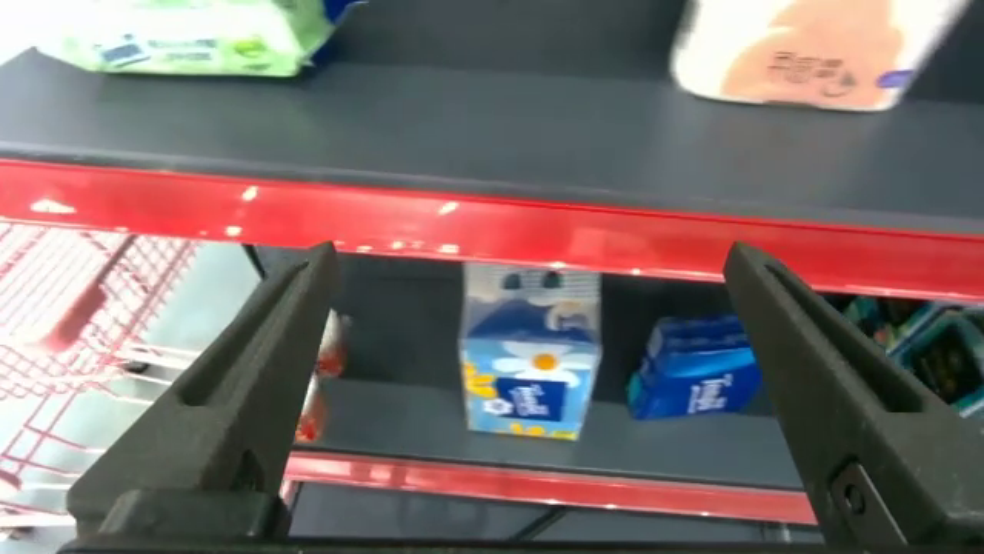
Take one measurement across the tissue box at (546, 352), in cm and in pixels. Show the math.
Real span ≈ 13.5 cm
Opposite edges: (461, 348), (599, 356)
Apparent span = √((599 − 461)² + (356 − 348)²) = 138 px
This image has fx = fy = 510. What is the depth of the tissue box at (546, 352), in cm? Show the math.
Distance from the camera = focal length × real span / apparent span = 510 × 13.5 / 138 = 49.9 cm
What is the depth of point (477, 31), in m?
0.445
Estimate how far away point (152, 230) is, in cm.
30.7
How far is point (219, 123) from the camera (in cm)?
33.4
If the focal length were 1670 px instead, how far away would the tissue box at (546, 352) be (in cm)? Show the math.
Distance from the camera = focal length × real span / apparent span = 1670 × 13.5 / 138 = 163.4 cm
